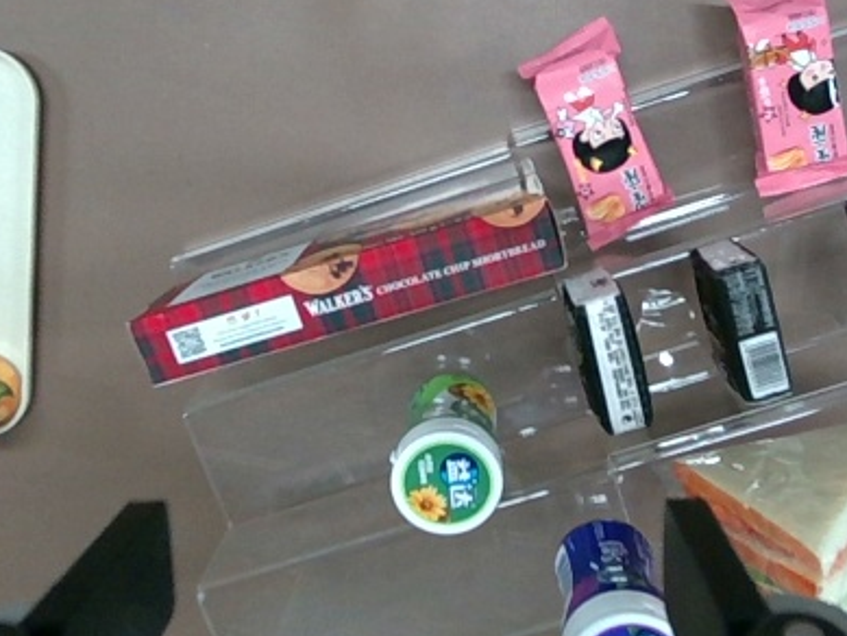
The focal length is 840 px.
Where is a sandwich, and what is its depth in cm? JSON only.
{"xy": [828, 512], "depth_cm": 33.4}
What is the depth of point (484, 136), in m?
0.549
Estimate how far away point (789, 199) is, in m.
0.495
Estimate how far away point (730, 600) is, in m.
0.105
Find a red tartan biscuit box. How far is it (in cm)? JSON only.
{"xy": [297, 295], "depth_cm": 45.5}
